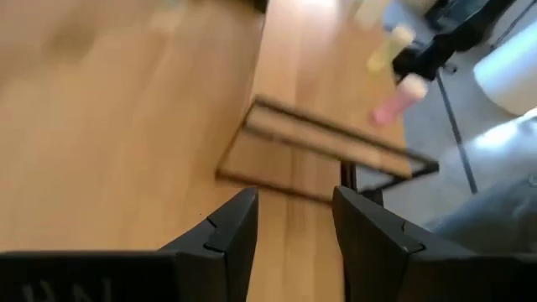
Tell me the end-effector-frame translation to the black frame rail. Use centimetres.
Answer:
1.8cm left, 1.7cm up, 13.3cm forward
Need the left-right offset of the pink white-capped medicine bottle @ (411,91) wrt the fingertips.
Options: 13.1cm right | 13.1cm left
Answer:
13.1cm right
Forward distance along the tool axis, fingertips to the pink white-capped medicine bottle @ (411,91)?
Options: 39.3cm | 18.2cm | 84.9cm
Answer:
18.2cm
